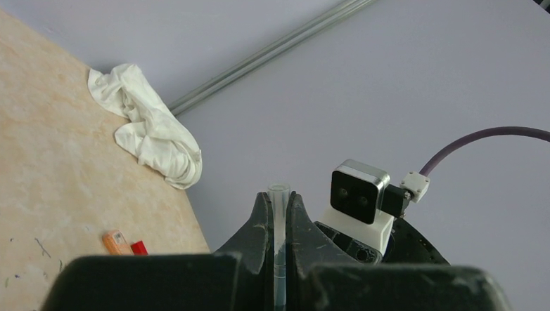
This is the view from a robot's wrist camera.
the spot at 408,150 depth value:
67.9cm
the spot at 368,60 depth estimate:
76.5cm
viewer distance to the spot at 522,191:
59.5cm
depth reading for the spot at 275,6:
72.5cm
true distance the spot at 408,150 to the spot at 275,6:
45.9cm
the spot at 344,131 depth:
73.0cm
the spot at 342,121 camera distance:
73.9cm
